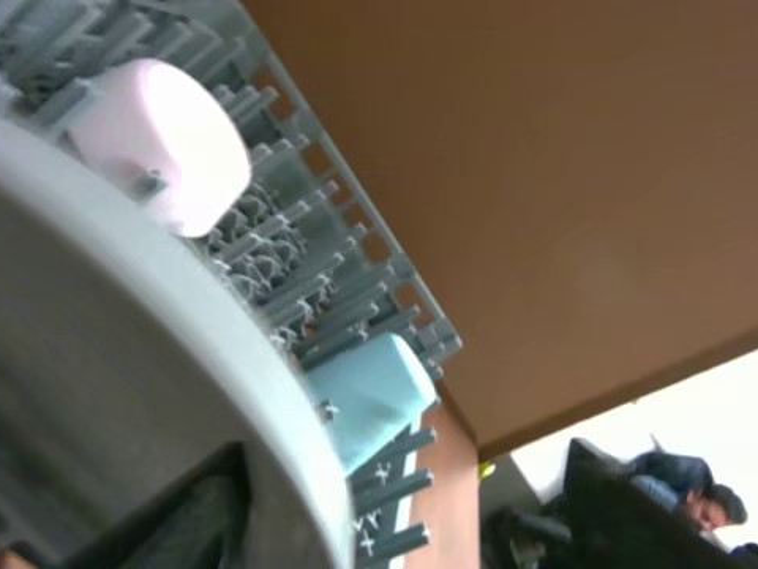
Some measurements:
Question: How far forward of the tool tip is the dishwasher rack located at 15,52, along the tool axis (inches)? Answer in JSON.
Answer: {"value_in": 10.7}

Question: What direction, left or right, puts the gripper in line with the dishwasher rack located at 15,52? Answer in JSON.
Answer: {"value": "left"}

